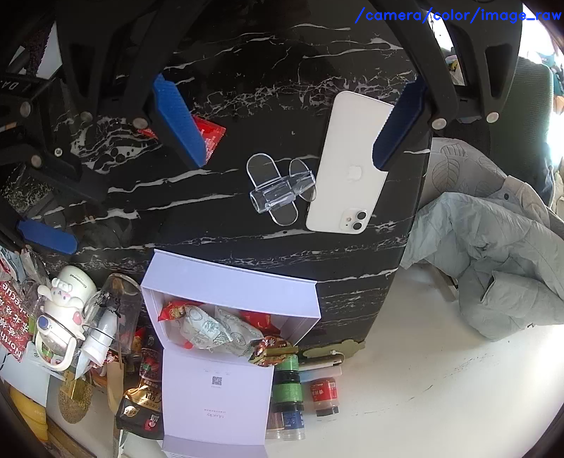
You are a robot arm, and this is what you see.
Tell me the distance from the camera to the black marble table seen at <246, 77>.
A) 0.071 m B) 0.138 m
B
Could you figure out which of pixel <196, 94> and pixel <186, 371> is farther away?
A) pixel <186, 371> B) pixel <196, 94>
A
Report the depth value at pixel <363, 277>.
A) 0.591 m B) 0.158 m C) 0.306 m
C
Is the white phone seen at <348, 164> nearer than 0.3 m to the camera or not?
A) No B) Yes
B
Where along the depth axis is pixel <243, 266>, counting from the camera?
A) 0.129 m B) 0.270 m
B
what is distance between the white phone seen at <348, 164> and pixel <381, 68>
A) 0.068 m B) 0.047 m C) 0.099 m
C
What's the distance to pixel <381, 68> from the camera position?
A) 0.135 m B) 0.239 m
A
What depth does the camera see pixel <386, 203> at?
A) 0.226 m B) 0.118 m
A
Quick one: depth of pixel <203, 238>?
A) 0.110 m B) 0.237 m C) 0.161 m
B
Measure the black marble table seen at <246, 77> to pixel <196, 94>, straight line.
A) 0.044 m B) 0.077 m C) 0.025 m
A
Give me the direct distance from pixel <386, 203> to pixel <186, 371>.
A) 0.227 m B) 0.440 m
B
